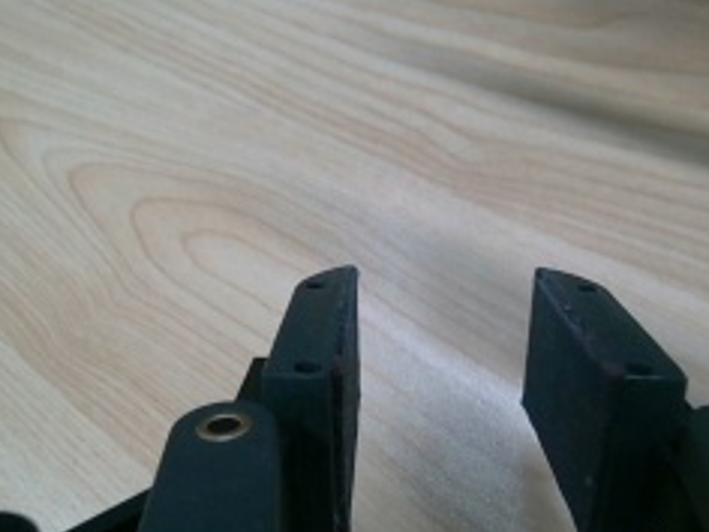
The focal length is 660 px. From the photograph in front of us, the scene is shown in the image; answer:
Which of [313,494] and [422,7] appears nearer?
[313,494]

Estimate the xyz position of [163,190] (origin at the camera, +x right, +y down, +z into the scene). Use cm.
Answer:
(-5.1, -2.0, 18.0)

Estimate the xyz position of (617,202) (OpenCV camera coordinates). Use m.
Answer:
(0.060, -0.014, 0.145)

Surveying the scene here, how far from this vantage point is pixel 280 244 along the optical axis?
0.520 feet

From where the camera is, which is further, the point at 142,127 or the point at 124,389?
the point at 142,127

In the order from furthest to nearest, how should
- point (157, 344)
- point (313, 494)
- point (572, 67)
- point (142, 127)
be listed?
1. point (142, 127)
2. point (572, 67)
3. point (157, 344)
4. point (313, 494)

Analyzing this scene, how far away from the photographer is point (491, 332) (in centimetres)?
13.1

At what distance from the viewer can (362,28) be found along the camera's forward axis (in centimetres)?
21.0

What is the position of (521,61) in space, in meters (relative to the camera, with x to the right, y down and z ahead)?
(0.047, -0.057, 0.184)

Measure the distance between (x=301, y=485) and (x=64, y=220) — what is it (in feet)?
0.436

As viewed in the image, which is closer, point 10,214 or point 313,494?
point 313,494

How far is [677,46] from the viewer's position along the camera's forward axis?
0.175 m

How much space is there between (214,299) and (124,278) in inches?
1.04

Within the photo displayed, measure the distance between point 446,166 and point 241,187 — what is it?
0.053 metres

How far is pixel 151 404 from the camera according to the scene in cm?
13.7

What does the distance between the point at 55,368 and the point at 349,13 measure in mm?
141

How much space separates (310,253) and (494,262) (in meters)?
0.043

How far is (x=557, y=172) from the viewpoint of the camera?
0.155m

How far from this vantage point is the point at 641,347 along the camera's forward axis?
7.4 cm

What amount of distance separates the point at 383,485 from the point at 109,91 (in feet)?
0.531

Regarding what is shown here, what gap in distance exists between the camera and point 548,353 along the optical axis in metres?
0.088

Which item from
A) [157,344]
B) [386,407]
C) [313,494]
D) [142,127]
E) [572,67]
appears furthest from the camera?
[142,127]

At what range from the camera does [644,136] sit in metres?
0.156
